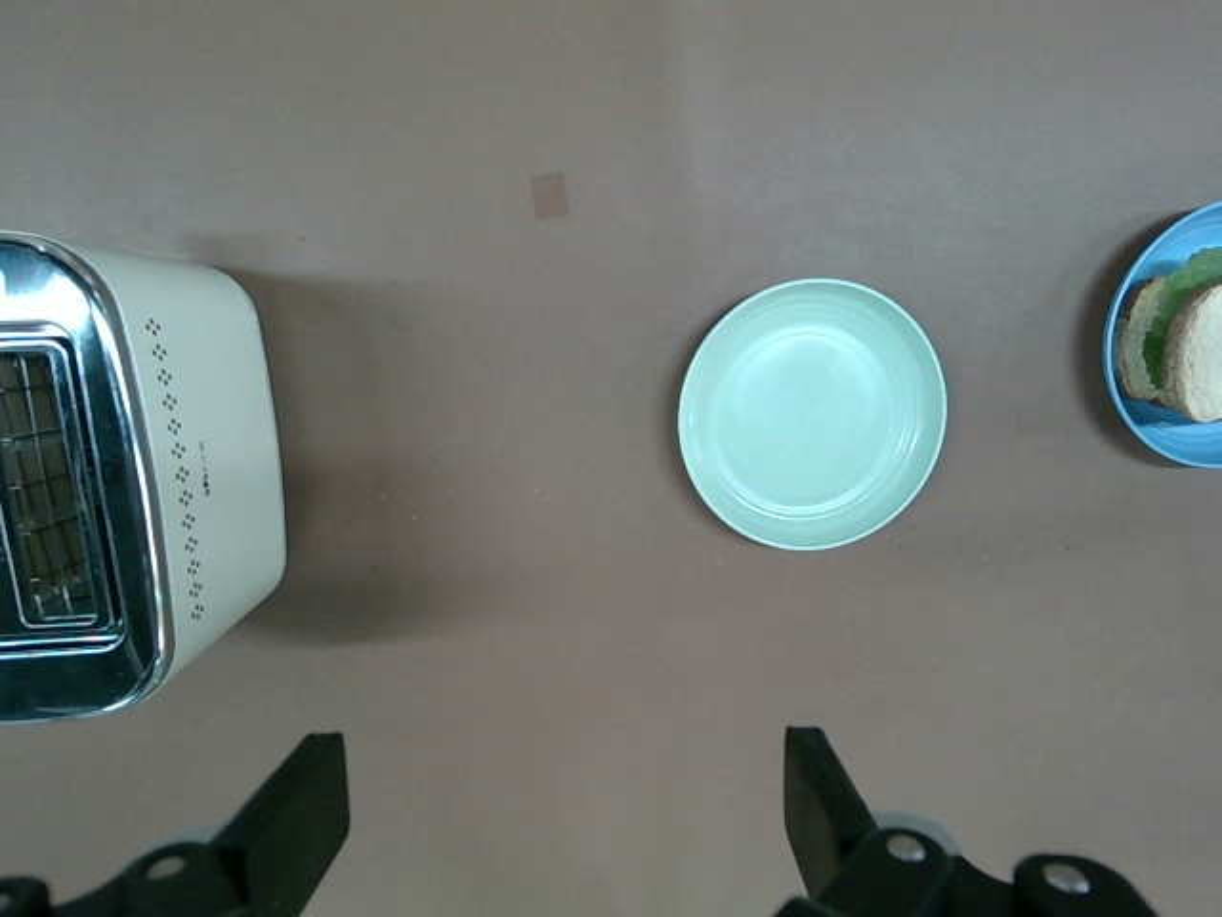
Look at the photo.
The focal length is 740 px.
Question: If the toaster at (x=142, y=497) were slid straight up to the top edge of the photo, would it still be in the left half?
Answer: Yes

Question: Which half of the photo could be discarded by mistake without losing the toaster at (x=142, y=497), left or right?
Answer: Right

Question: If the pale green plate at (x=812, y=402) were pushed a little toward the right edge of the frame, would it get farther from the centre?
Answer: Yes

